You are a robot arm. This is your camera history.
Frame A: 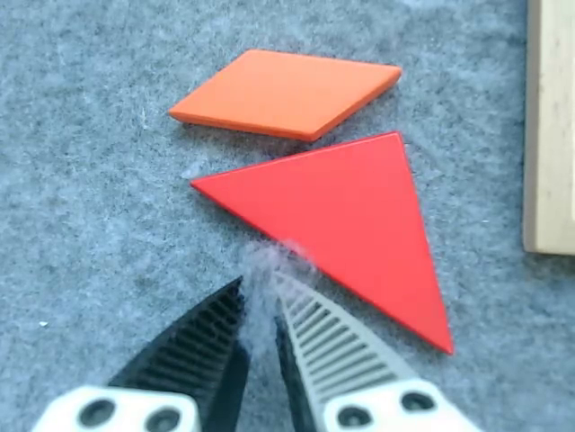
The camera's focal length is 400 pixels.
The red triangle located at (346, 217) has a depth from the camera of 0.12 metres.
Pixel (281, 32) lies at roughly 0.14 metres from the camera.
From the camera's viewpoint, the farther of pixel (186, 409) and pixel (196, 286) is pixel (196, 286).
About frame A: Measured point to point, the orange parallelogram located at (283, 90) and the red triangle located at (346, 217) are 0.04 metres apart.
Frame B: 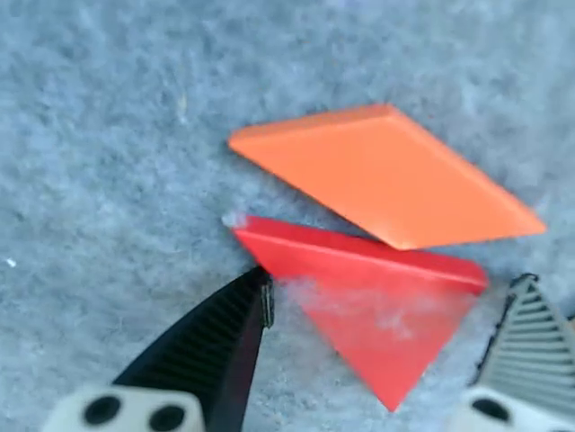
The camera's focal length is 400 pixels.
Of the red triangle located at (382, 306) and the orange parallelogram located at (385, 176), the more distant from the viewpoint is the red triangle.
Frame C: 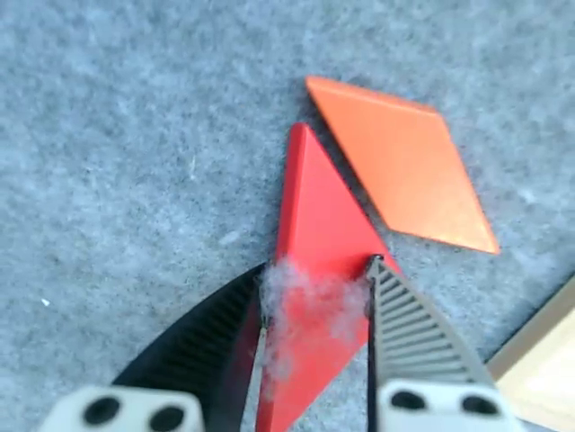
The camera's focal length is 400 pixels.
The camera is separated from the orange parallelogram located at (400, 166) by 0.11 metres.
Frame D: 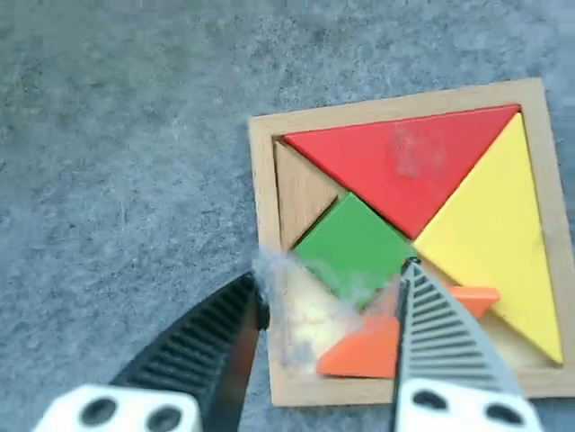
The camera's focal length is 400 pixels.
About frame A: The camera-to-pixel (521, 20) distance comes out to 0.13 metres.
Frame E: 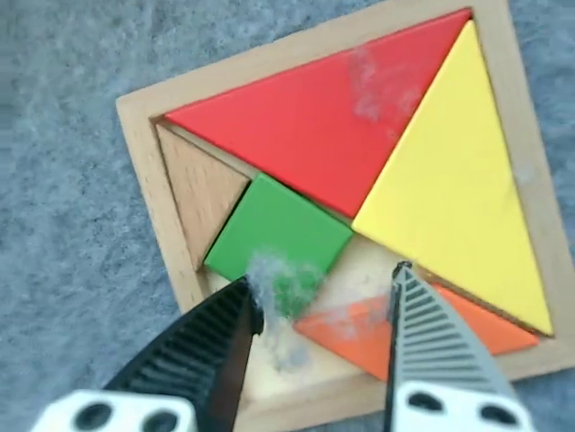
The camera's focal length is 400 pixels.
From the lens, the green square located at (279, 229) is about 0.13 metres away.
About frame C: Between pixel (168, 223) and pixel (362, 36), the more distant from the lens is pixel (168, 223).
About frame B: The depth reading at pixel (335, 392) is 0.15 metres.
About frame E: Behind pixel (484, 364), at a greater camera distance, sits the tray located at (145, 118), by 0.05 metres.
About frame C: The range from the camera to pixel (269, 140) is 0.10 metres.
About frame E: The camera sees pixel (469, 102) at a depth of 0.12 metres.
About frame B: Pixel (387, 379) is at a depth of 0.13 metres.
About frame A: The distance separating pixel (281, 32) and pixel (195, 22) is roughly 0.03 metres.
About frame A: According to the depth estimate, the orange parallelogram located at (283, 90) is 0.13 metres from the camera.
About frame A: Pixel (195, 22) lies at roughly 0.14 metres from the camera.
